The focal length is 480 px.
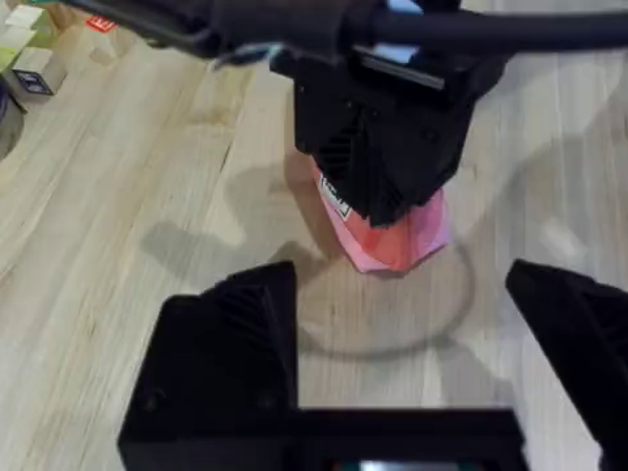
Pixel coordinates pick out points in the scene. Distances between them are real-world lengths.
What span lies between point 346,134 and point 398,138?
3.7 cm

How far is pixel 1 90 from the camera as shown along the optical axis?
410 mm

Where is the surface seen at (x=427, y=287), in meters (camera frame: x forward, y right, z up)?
(0.354, 0.083, -0.038)

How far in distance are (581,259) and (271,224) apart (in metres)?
0.235

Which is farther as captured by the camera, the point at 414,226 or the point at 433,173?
the point at 414,226

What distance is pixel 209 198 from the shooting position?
393mm

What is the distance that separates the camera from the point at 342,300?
1.148 ft

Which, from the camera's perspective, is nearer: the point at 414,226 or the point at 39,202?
the point at 414,226

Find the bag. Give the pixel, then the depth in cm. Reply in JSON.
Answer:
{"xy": [403, 242], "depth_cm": 31.7}

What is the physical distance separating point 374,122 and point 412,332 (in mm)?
167

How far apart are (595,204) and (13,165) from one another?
1.608ft

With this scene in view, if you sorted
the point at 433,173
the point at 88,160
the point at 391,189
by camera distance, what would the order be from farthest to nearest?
1. the point at 88,160
2. the point at 391,189
3. the point at 433,173

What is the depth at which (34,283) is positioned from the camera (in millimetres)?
359

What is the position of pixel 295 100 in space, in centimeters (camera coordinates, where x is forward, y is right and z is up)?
(25.7, -1.0, 7.3)

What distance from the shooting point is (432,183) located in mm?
235

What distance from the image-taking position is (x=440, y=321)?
342mm

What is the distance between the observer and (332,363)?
1.077 ft

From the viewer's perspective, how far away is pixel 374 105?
22.3cm
